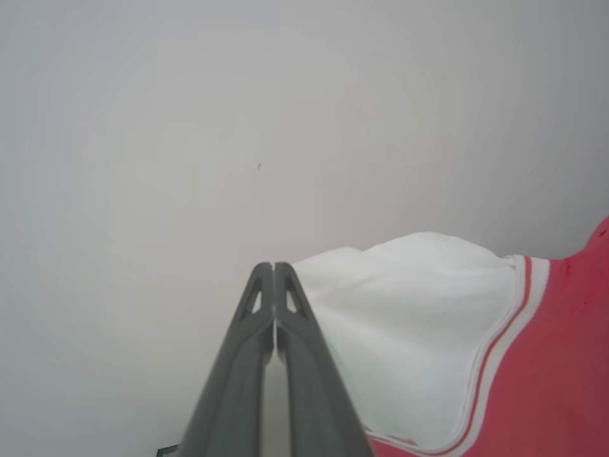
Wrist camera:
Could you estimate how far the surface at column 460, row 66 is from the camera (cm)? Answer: 41.4
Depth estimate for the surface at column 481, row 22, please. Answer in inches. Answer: 15.4
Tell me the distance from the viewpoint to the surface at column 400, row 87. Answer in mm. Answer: 417
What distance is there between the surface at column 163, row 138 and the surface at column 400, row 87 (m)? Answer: 0.315
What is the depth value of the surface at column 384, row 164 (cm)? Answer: 47.2
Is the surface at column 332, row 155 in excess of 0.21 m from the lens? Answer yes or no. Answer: yes
